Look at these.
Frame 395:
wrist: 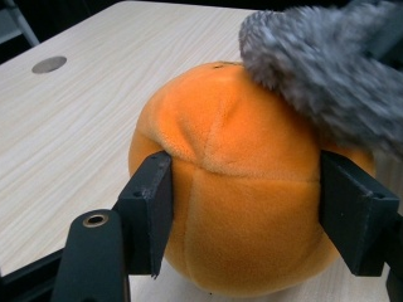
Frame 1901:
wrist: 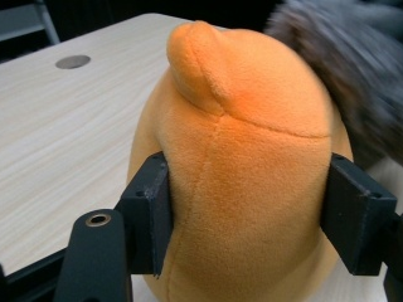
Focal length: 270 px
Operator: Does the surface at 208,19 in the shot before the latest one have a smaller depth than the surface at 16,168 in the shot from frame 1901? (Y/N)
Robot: N.
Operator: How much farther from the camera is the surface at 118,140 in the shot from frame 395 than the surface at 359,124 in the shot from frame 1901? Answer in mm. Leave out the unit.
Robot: 172
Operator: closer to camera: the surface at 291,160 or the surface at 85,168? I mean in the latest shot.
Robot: surface at 291,160
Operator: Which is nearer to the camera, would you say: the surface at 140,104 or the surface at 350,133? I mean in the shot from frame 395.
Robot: surface at 350,133
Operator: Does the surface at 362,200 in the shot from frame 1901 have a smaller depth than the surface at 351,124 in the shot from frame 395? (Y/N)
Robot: Y.
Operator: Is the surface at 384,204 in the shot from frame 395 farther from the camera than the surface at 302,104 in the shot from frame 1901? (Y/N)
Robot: N.
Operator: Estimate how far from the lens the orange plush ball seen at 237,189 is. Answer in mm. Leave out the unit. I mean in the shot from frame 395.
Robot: 82
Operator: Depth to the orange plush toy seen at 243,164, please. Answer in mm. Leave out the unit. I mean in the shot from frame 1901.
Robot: 79
